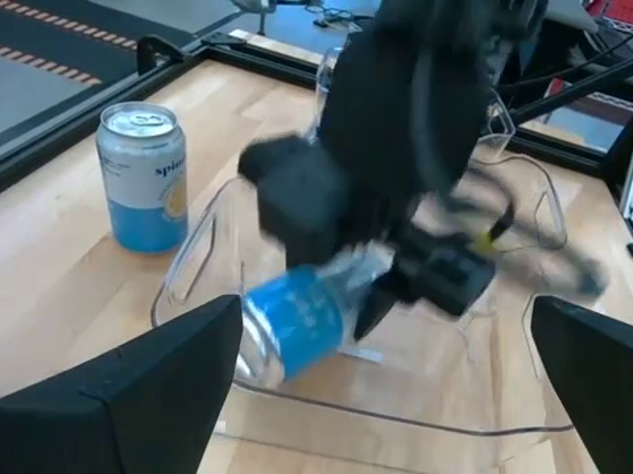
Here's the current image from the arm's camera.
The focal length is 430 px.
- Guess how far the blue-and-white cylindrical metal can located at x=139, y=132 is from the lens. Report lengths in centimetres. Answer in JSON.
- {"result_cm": 32.6}
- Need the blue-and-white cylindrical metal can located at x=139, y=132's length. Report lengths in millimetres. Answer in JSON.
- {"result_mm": 129}
